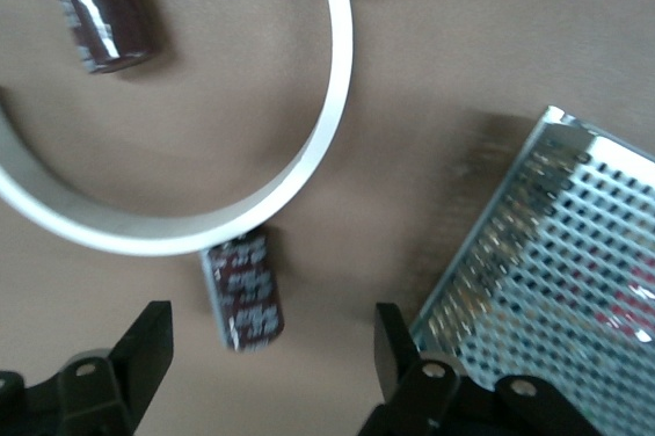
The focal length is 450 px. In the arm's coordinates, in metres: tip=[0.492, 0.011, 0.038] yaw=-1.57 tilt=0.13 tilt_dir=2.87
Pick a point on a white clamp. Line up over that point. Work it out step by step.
White clamp: at (158, 220)
Going straight down, the gripper lands at: (278, 295)
Offset right in the picture ≈ -0.055 m
Offset up in the picture ≈ 0.030 m
Picture right, in the arm's axes = (cos(yaw), sin(yaw)) = (cos(-1.57), sin(-1.57)) = (0.001, -1.000)
Picture up, in the arm's axes = (-sin(yaw), cos(yaw)) = (1.000, 0.001)
Move = offset right * picture right + offset up * picture up = -0.055 * (0.001, -1.000) + 0.030 * (1.000, 0.001) = (0.030, 0.055) m
Target = tip + move = (0.492, 0.011) + (0.030, 0.055) = (0.522, 0.066) m
Distance to move = sqrt(0.030^2 + 0.055^2) = 0.063 m
Lined up before moving (within 0.02 m)? 0.063 >= 0.02, so no
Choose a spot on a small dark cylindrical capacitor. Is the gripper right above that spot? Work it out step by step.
Small dark cylindrical capacitor: at (242, 292)
Going straight down, the gripper lands at: (278, 295)
Offset right in the picture ≈ -0.014 m
Offset up in the picture ≈ 0.006 m
Picture right, in the arm's axes = (cos(yaw), sin(yaw)) = (cos(-1.57), sin(-1.57)) = (0.001, -1.000)
Picture up, in the arm's axes = (-sin(yaw), cos(yaw)) = (1.000, 0.001)
Move = offset right * picture right + offset up * picture up = -0.014 * (0.001, -1.000) + 0.006 * (1.000, 0.001) = (0.006, 0.014) m
Target = tip + move = (0.492, 0.011) + (0.006, 0.014) = (0.498, 0.025) m
Distance to move = sqrt(0.006^2 + 0.014^2) = 0.015 m
Lined up (within 0.02 m)? 0.015 < 0.02, so yes
